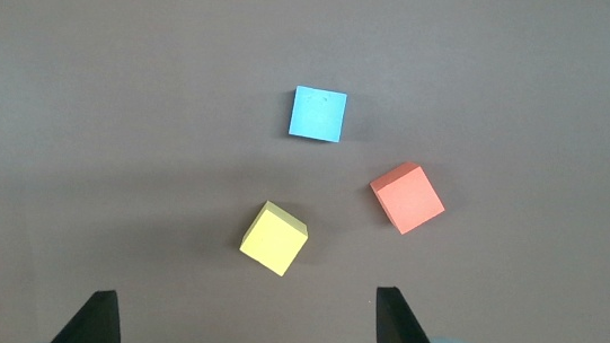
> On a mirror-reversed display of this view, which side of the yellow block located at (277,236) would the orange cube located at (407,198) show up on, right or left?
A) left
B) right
A
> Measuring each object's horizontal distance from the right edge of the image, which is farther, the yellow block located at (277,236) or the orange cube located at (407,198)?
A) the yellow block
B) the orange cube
A
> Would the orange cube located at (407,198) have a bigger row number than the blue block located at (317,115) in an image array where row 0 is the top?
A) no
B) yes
B
